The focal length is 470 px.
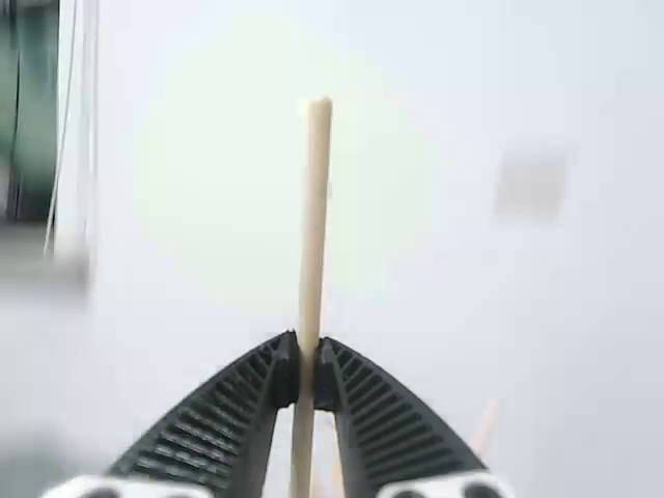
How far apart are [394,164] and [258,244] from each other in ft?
0.561

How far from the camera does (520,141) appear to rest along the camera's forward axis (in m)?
0.401

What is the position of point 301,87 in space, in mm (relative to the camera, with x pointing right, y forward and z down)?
(-40, 448, -154)

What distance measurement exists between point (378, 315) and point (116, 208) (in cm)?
33.7

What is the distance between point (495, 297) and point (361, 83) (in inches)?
9.22

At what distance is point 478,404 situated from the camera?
468mm

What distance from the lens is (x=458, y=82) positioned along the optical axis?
40.0cm

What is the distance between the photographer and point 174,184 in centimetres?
52.3

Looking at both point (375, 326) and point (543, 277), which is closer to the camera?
point (543, 277)

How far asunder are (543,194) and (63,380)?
0.650 meters

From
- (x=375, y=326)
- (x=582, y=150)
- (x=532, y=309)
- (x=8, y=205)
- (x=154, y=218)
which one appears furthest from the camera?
(x=8, y=205)

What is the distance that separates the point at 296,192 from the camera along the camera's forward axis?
477mm

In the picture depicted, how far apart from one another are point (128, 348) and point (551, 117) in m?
0.545

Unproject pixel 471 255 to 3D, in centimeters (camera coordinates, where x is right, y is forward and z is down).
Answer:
(12.1, 44.0, 0.6)

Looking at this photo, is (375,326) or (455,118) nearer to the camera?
(455,118)

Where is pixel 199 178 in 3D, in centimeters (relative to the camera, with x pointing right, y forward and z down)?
(-15.6, 51.0, -7.6)

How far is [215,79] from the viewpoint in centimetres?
47.5

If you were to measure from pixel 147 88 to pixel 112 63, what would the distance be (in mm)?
54

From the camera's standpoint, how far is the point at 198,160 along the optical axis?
50.5 centimetres

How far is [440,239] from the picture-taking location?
44.5cm

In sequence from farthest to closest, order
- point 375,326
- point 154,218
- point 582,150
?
point 154,218, point 375,326, point 582,150

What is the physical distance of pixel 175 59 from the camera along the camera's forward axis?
48.7 centimetres

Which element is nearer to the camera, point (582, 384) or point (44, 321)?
point (582, 384)
